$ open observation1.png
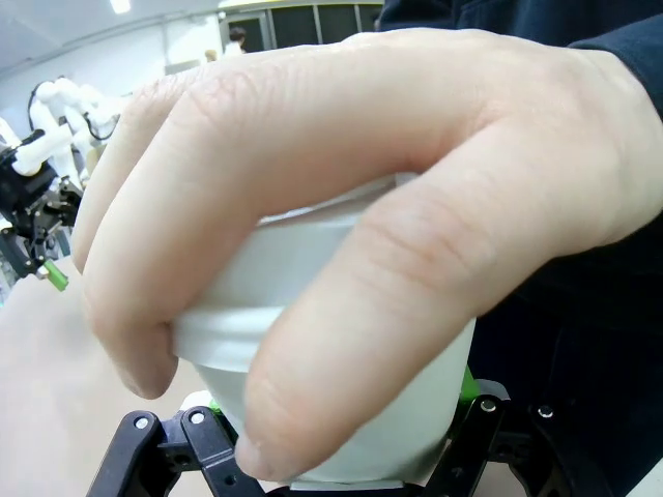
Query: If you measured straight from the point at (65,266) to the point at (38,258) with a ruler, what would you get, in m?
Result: ~0.391 metres
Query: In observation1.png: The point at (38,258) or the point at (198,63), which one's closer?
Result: the point at (38,258)
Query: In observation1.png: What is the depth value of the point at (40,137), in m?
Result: ~0.300 metres
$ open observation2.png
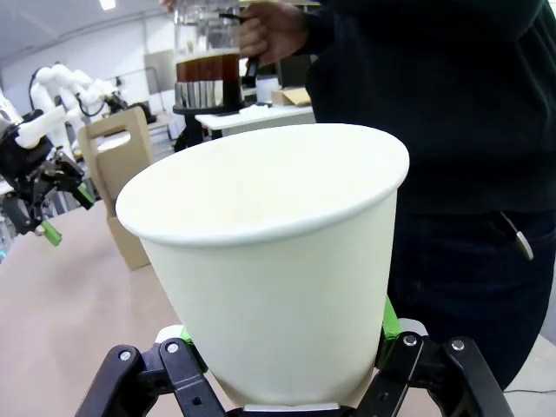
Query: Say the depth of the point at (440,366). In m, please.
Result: ~0.083 metres
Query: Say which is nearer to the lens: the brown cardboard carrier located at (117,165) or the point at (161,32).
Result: the brown cardboard carrier located at (117,165)
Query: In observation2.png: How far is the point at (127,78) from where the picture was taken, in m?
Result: ~5.126 metres
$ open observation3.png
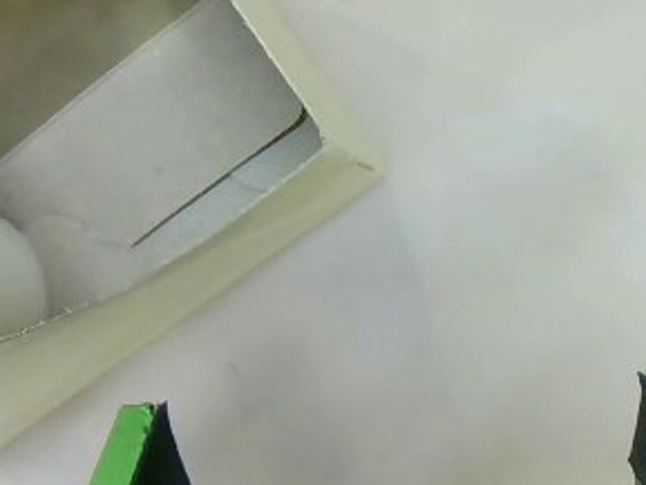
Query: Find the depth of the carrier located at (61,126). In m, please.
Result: ~0.270 metres
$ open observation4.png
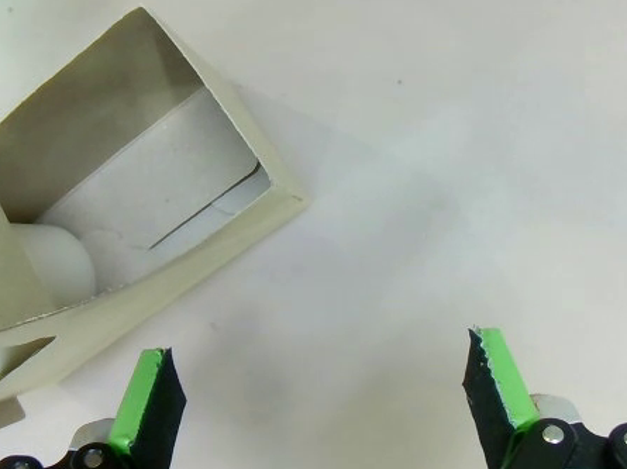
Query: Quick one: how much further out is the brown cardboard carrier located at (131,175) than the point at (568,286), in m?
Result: ~0.036 metres
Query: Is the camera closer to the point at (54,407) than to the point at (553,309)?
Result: no
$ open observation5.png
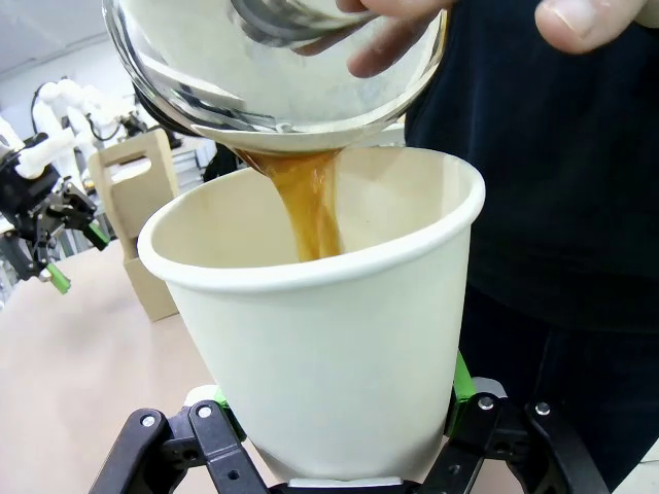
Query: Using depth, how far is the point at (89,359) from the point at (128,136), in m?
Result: ~1.931 metres
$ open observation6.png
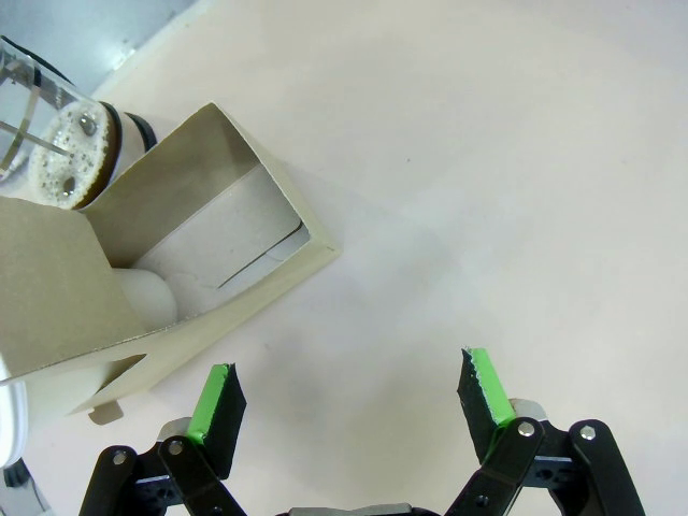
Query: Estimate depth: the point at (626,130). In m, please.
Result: ~0.220 metres
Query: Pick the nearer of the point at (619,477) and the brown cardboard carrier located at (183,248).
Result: the point at (619,477)
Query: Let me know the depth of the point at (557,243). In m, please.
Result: ~0.224 metres
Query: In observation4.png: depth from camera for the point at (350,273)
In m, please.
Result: ~0.240 metres
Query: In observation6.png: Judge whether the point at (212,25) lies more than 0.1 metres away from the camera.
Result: yes
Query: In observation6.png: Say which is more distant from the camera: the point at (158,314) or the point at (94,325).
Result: the point at (158,314)
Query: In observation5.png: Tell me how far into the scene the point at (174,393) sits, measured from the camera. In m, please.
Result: ~0.332 metres
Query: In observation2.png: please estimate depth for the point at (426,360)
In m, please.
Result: ~0.086 metres
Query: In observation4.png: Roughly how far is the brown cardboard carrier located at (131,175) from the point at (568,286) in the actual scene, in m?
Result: ~0.229 metres
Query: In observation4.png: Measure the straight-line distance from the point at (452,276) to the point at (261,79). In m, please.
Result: ~0.136 metres
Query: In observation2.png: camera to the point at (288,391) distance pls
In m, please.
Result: ~0.085 metres
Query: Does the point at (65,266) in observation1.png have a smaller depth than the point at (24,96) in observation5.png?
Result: yes
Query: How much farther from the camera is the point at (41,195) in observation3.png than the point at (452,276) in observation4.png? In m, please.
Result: 0.039 metres
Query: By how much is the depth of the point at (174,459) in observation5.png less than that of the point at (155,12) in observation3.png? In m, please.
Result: 0.159 metres
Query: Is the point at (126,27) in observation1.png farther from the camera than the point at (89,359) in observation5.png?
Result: yes
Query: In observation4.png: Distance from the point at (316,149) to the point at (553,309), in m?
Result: ~0.138 metres
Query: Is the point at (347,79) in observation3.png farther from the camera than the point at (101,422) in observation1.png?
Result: no
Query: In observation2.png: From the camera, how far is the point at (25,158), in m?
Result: ~0.328 metres
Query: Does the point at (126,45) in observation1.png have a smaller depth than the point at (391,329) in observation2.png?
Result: no
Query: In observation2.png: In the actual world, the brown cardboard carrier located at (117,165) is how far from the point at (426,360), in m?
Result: ~0.507 metres
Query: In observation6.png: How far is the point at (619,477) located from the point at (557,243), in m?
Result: ~0.185 metres
